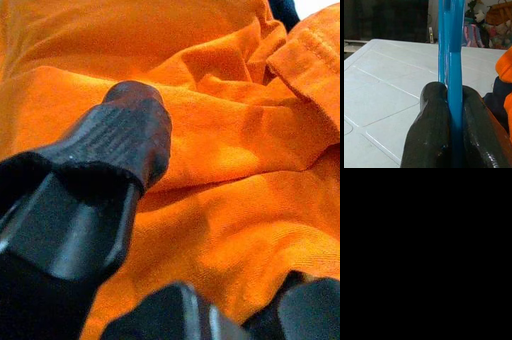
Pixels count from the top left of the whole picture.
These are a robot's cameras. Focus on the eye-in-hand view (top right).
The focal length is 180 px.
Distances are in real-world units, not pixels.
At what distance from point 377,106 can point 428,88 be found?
226 mm

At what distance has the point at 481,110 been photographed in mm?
70

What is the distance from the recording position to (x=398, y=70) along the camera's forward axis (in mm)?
443

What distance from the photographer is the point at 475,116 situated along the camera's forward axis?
67mm

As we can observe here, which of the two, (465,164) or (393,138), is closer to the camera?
(465,164)

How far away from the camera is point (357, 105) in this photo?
0.966 ft

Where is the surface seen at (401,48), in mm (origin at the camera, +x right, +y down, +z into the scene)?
(-93, -122, 620)

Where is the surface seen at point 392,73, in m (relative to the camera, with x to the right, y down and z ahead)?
(-0.082, -0.024, 0.422)

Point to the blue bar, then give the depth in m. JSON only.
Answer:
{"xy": [454, 58], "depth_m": 0.080}

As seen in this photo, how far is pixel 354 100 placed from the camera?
30.6cm

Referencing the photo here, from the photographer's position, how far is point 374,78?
392mm

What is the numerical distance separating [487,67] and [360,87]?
365 millimetres

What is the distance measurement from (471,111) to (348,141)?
0.657 feet

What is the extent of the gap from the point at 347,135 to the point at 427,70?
262 mm

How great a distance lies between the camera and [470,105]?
7.2 cm

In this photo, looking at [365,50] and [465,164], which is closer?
[465,164]

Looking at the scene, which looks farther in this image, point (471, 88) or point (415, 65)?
point (415, 65)

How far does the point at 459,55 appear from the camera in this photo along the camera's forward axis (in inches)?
3.19
